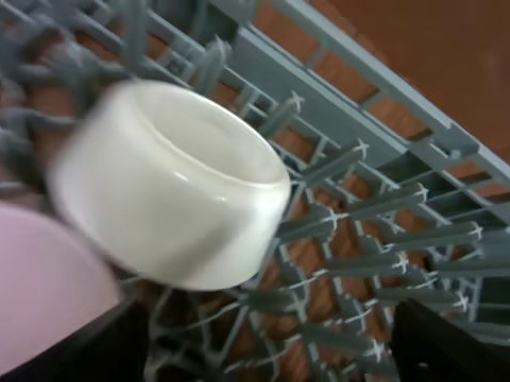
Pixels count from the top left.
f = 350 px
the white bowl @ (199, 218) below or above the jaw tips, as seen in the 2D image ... Above.
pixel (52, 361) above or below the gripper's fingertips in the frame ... Below.
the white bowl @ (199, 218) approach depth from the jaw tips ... 5.5 centimetres.
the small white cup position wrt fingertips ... Left 3.8 centimetres, up 1.4 centimetres and forward 5.6 centimetres.
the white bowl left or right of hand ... Left.
